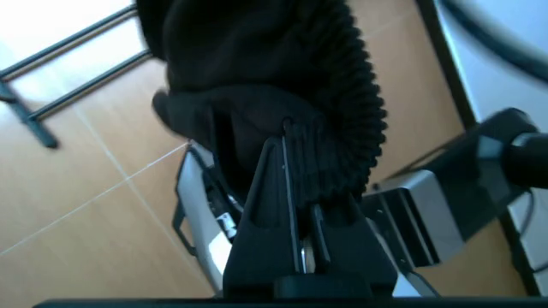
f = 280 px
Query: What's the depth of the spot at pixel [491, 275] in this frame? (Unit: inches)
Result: The spot at pixel [491, 275] sits about 65.3 inches away.
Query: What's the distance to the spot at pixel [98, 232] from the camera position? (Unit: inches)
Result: Close to 42.0 inches.
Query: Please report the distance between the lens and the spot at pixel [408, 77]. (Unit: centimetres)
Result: Depth: 146.1 centimetres.
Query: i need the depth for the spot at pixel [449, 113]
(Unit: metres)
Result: Estimated at 1.563 metres.
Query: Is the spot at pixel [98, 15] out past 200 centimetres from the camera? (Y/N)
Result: N.
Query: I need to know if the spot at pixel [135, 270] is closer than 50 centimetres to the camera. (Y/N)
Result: N.
